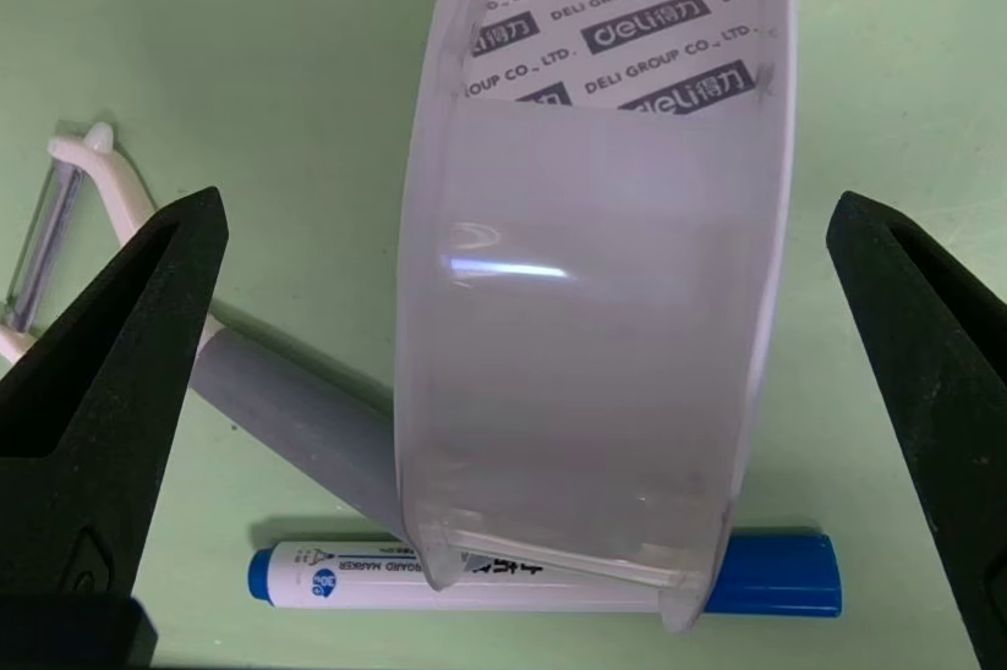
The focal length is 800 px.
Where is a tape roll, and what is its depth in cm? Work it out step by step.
Location: (598, 176)
Opposite edges: (403, 208), (779, 255)
Size in the image = √((779 - 403)² + (255 - 208)²) = 379 px
Physical size ≈ 3.6 cm
Depth = focal length · physical size / size in the image = 800 · 3.6 / 379 = 7.6 cm
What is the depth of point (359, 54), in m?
0.176
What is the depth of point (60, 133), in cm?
19.7
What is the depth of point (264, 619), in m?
0.227
